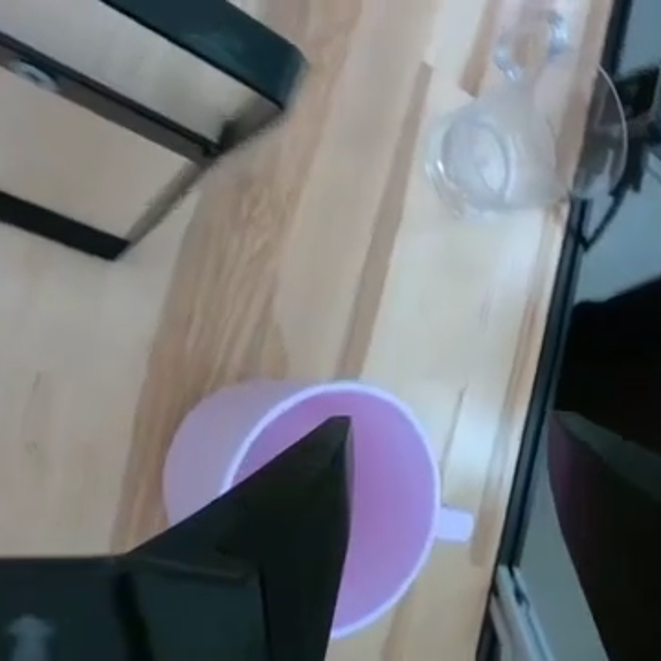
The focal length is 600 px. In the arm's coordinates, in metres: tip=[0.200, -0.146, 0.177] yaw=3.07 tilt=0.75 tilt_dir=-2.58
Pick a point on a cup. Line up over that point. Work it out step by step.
Cup: at (401, 502)
Where the gripper would land: (155, 403)
Error right in the image ≈ 0.076 m
Error up in the image ≈ -0.039 m
Image right, in the arm's axes = (cos(yaw), sin(yaw)) = (cos(3.07), sin(3.07)) = (-0.997, 0.072)
Image up, in the arm's axes = (-sin(yaw), cos(yaw)) = (-0.072, -0.997)
Move = error right × image right + error up × image up = 0.076 × (-0.997, 0.072) + (-0.039) × (-0.072, -0.997) = (-0.073, 0.044) m
Goal = tip + move = (0.200, -0.146) + (-0.073, 0.044) = (0.127, -0.102) m
Distance to move = √((-0.073)² + 0.044²) = 0.085 m
Lined up before moving (within 0.02 m)? 0.085 ≥ 0.02, so no
